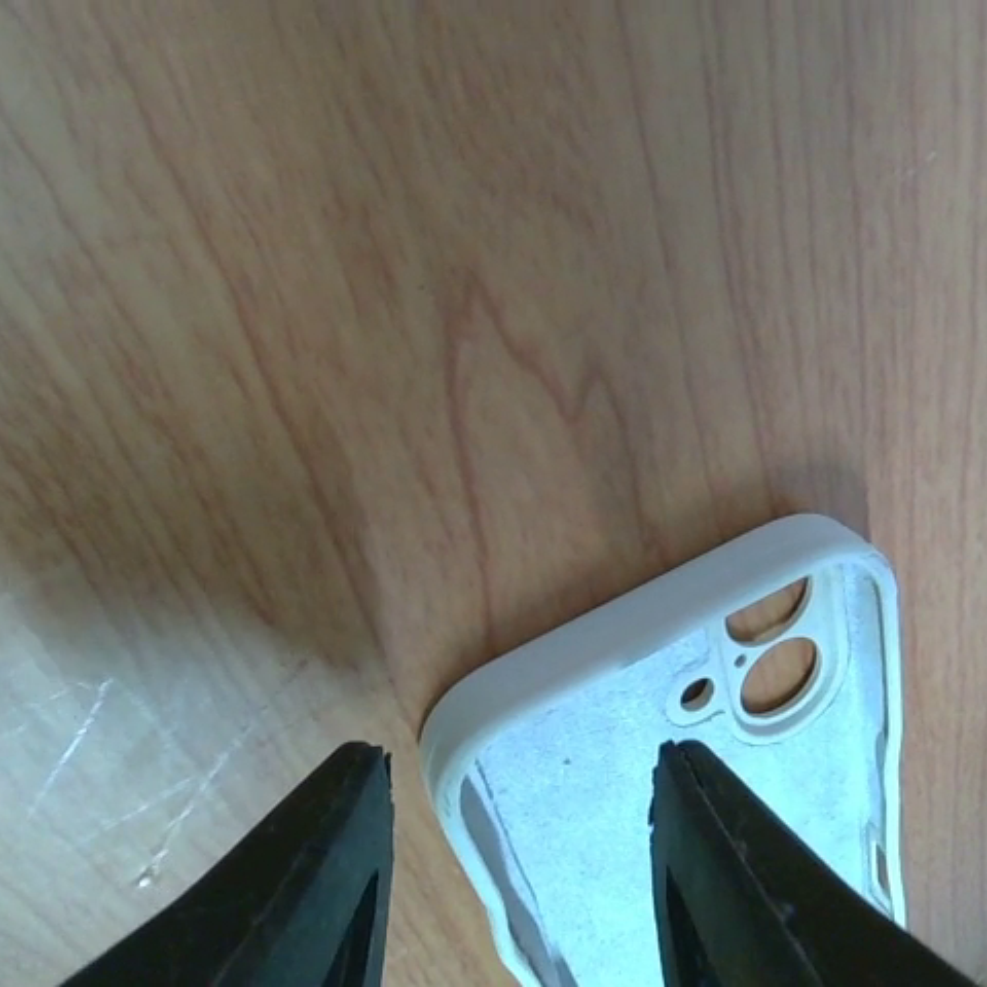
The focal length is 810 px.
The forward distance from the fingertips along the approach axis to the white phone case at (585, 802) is 3cm.
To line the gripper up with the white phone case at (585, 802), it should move 1cm to the right and 3cm down.
